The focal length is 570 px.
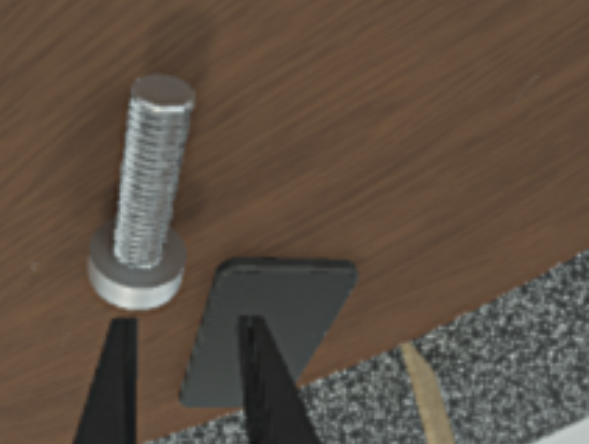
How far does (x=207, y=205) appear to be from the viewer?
0.751 ft

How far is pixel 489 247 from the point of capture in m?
0.293

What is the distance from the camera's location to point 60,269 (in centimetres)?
23.9

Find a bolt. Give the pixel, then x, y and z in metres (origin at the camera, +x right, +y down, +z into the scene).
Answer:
[146,199], at (-0.049, -0.007, 0.183)

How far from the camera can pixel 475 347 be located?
7.934 ft

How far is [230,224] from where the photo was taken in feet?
0.787

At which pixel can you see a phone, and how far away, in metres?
[274, 294], 0.269 metres

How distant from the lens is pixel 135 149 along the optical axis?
0.170 meters

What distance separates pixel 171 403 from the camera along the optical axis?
1.168ft

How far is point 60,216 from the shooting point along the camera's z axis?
216 mm
